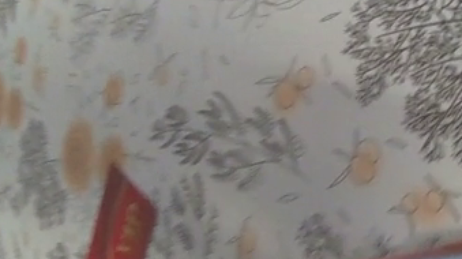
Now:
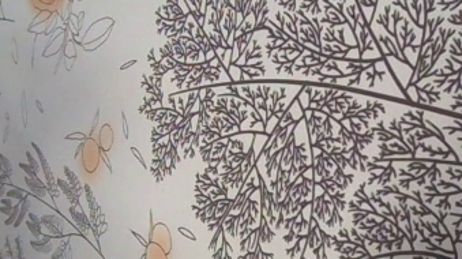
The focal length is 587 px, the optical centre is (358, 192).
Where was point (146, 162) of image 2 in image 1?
[350, 93]
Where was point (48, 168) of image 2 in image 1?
[234, 110]
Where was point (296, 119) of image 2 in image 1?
out of view
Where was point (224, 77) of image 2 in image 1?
[435, 18]
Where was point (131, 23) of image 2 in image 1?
out of view
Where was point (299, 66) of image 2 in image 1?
out of view
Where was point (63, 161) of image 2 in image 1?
[253, 102]
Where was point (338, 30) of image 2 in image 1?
out of view
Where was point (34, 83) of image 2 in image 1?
[218, 42]
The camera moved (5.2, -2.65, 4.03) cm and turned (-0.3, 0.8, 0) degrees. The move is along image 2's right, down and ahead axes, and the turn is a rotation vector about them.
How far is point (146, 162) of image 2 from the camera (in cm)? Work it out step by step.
Same point in image 1: (350, 93)
Lens distortion: small
With the camera's turn undone = (350, 93) rotated by (0.3, -0.8, 0) degrees = (342, 90)
Shift in x = 342 - 146 = 196 px
Pixels from centre = 342 - 358 = -16 px
Depth = (focal length * move right - pixels from centre * move ahead) / shift = (587 * 5.2 - (-16) * 4.03) / 196 = (3052.4 - (-64.48)) / 196 = 3116.88 / 196 = 15.9 cm
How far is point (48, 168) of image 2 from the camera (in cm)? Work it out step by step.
Same point in image 1: (234, 110)
Lens distortion: small
With the camera's turn undone = (234, 110) rotated by (0.3, -0.8, 0) degrees = (225, 107)
Shift in x = 225 - 48 = 177 px
Pixels from centre = 225 - 358 = -133 px
Depth = (focal length * move right - pixels from centre * move ahead) / shift = (587 * 5.2 - (-133) * 4.03) / 177 = (3052.4 - (-535.99)) / 177 = 3588.39 / 177 = 20.3 cm
